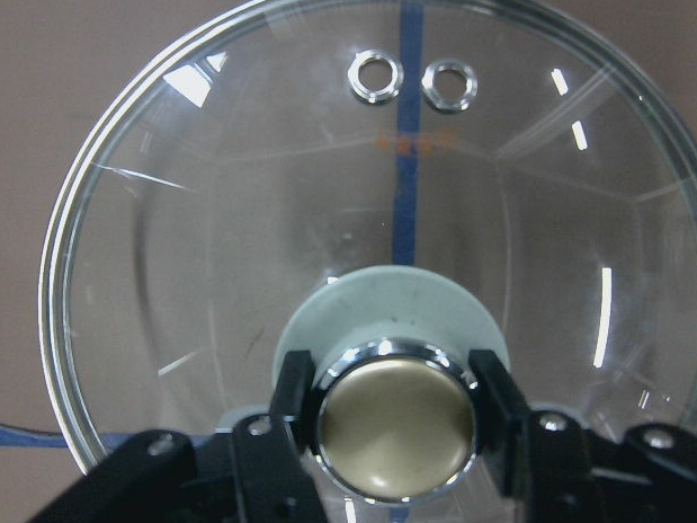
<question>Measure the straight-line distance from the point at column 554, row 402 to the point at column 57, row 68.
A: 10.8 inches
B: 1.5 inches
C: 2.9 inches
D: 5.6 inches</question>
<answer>A: 10.8 inches</answer>
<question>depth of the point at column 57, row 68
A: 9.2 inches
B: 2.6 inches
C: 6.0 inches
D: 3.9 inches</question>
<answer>A: 9.2 inches</answer>
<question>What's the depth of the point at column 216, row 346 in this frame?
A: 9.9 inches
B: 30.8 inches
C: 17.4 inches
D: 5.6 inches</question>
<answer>A: 9.9 inches</answer>
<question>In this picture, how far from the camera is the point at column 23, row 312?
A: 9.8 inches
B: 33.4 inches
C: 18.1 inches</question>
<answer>A: 9.8 inches</answer>
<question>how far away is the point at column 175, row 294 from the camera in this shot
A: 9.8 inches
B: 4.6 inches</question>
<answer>A: 9.8 inches</answer>
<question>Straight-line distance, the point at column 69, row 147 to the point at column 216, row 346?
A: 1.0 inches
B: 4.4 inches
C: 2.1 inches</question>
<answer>B: 4.4 inches</answer>
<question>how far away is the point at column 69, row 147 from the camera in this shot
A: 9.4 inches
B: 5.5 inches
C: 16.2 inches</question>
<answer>A: 9.4 inches</answer>
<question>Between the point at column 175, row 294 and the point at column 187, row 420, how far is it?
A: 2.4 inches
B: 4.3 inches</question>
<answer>A: 2.4 inches</answer>
